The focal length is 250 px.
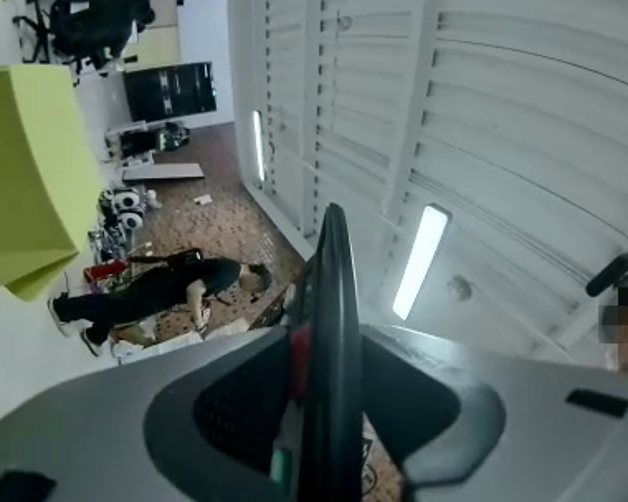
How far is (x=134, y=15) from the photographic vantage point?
1189mm

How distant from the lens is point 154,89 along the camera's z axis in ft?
21.625

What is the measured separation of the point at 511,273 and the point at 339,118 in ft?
7.457

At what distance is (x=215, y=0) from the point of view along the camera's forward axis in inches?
188.98

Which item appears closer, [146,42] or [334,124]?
[334,124]

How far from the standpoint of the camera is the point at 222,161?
6038 mm

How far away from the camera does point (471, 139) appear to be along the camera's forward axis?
1479mm

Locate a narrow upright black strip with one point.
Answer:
[329,390]

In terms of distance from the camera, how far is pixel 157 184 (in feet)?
16.567

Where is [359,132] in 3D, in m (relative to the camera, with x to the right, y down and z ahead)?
(0.482, -1.227, 2.393)

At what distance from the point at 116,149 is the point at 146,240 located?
202.0cm

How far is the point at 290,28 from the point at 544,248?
3763mm

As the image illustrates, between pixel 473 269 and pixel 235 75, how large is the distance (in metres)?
4.704

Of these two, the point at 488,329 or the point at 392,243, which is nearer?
the point at 488,329

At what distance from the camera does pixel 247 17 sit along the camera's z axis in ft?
9.979

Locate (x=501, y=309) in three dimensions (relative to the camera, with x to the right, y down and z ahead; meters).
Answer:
(1.514, 0.535, 1.787)

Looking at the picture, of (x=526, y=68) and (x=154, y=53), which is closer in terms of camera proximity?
(x=526, y=68)

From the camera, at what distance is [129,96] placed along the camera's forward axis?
629.6 cm
